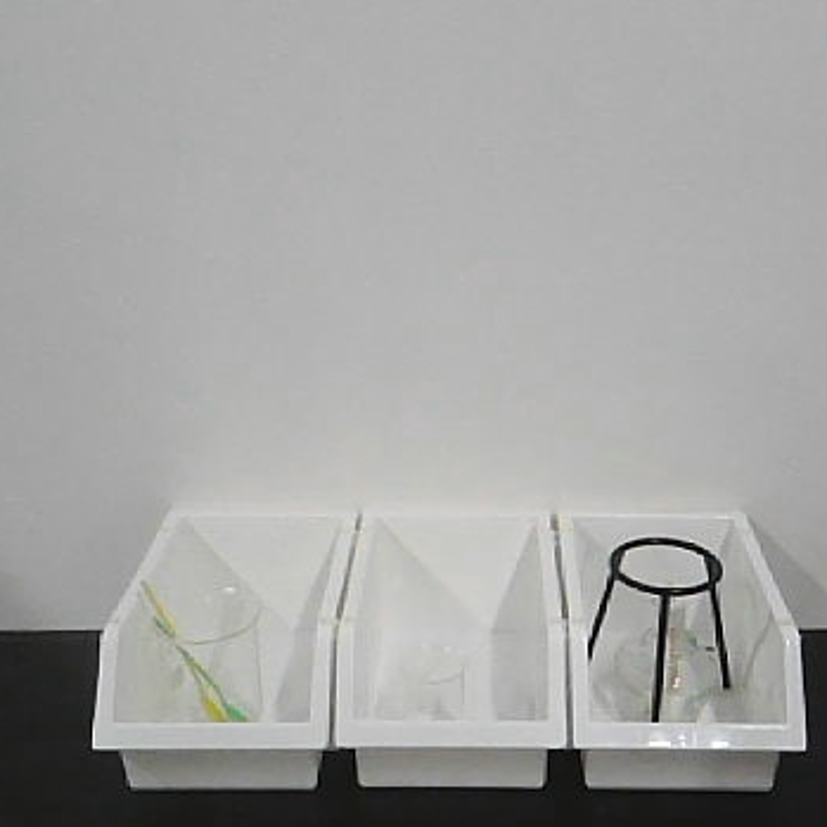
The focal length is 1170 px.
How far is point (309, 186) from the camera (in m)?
0.85
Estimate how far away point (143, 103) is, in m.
0.83
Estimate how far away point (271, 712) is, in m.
0.89
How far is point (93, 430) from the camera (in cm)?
92.8
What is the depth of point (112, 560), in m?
0.97
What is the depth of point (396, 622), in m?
0.98
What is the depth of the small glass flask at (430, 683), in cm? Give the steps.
Real size: about 5.7 cm
Edge pixels: (394, 683), (465, 683)
Size in the image = 465 - 394 = 71 px
Distance = focal length * real size / size in the image = 1170 * 5.7 / 71 = 93.9 cm
